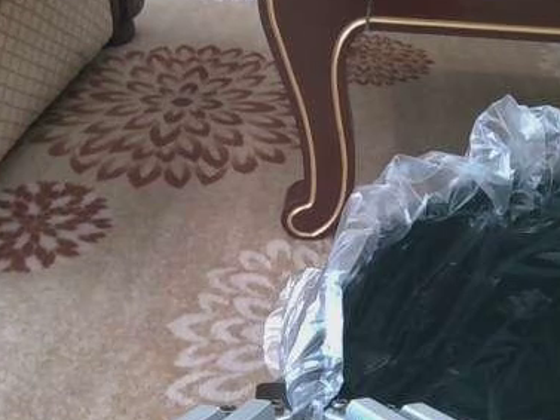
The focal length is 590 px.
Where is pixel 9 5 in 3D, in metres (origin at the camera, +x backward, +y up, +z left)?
(-0.886, 0.303, 0.401)

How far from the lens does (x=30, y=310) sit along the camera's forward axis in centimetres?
71.4

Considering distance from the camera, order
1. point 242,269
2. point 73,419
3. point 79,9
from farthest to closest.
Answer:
1. point 79,9
2. point 242,269
3. point 73,419

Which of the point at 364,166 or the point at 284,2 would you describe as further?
the point at 364,166

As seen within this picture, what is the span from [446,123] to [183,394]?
75.4 centimetres

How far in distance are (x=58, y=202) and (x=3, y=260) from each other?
141mm

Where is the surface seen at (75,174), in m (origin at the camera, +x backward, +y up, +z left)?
(-0.962, 0.058, 0.336)

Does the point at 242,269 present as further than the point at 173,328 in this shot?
Yes

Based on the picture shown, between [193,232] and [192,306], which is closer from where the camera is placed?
[192,306]

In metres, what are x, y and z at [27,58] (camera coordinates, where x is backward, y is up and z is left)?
(-0.953, 0.242, 0.405)

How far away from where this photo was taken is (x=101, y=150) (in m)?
1.020

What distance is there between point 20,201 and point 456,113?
2.662 ft

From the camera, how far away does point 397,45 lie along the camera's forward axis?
1438 mm

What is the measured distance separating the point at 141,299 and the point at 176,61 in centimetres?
74.0

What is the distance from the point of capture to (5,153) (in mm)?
915

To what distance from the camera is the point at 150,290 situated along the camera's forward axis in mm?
750

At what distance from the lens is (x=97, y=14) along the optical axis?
1.218 m

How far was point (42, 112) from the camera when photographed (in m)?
1.037

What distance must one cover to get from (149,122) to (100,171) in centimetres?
17.8

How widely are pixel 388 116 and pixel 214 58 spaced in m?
0.438

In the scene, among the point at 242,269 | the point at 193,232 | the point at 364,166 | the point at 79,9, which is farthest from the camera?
the point at 79,9

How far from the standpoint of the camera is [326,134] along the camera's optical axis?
0.743 meters

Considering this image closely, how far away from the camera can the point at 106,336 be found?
68.4cm
